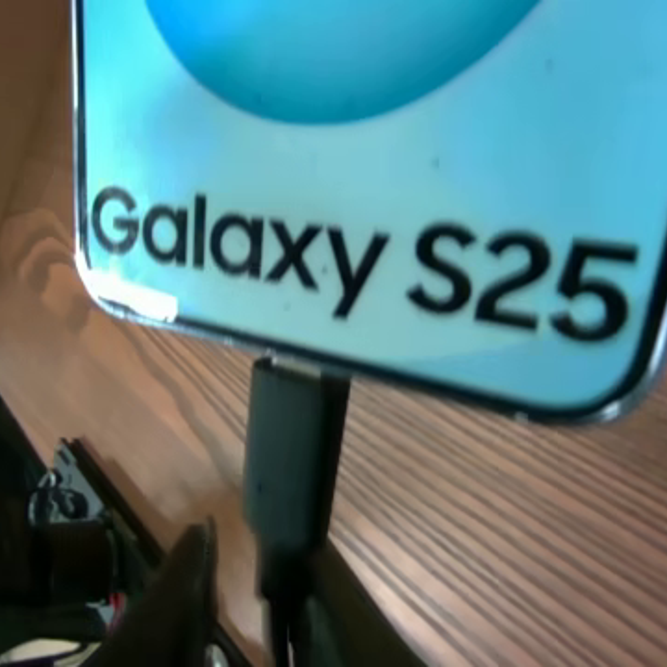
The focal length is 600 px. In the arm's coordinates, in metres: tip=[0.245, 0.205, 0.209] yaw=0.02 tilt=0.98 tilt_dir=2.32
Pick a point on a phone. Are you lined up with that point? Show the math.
Phone: pixel (395, 182)
Spot straight below the gripper: (633, 510)
Gap right in the picture ≈ 0.044 m, after correcting for the viewing angle (in raw pixels, the point is left of the landing spot)
Gap up in the picture ≈ 0.038 m
Picture right, in the arm's axes = (cos(yaw), sin(yaw)) = (cos(0.02), sin(0.02)) = (1.000, 0.020)
Picture up, in the arm's axes = (-sin(yaw), cos(yaw)) = (-0.020, 1.000)
Move = gap right × picture right + gap up × picture up = 0.044 × (1.000, 0.020) + 0.038 × (-0.020, 1.000) = (0.043, 0.039) m
New position = tip + move = (0.245, 0.205) + (0.043, 0.039) = (0.288, 0.244) m
Length of the move = √(0.043² + 0.039²) = 0.058 m
Lined up (within 0.02 m)? 0.058 ≥ 0.02, so no
